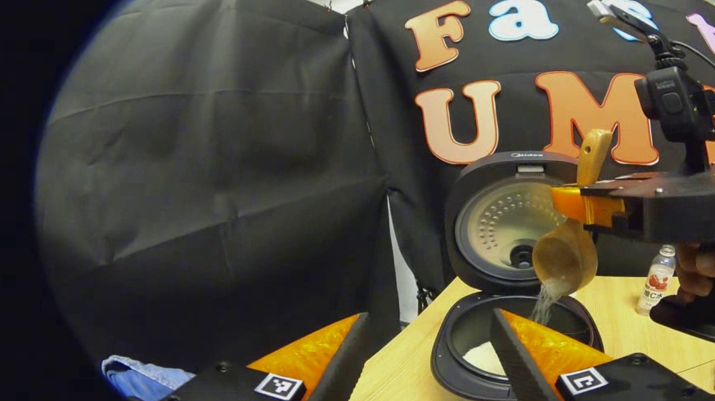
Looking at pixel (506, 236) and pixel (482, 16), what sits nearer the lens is pixel (506, 236).
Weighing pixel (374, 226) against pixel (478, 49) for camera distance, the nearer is pixel (478, 49).
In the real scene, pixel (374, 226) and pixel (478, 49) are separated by 0.85 metres, point to point.
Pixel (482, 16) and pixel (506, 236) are 0.86 metres apart.
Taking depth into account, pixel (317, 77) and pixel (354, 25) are 0.47 metres apart.
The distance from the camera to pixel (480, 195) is 0.30 metres.
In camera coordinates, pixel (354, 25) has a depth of 0.99 metres.
